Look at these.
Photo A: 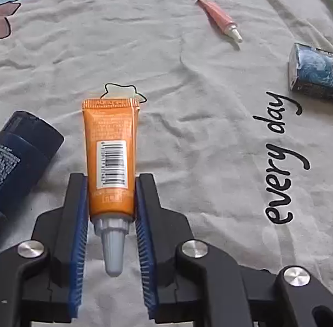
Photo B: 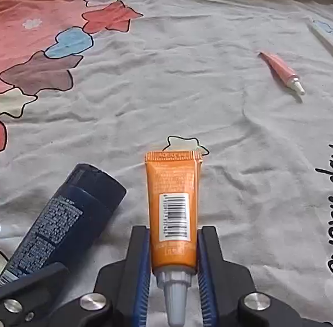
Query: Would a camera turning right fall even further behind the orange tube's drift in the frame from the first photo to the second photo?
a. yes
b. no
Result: b.
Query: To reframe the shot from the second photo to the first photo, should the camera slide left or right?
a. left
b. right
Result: b.
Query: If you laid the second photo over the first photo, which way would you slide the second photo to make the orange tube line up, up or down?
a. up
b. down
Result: a.
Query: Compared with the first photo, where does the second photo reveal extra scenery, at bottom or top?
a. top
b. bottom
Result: a.
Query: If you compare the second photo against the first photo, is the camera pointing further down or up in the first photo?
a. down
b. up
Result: a.
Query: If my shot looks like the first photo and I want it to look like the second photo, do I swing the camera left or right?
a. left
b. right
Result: a.
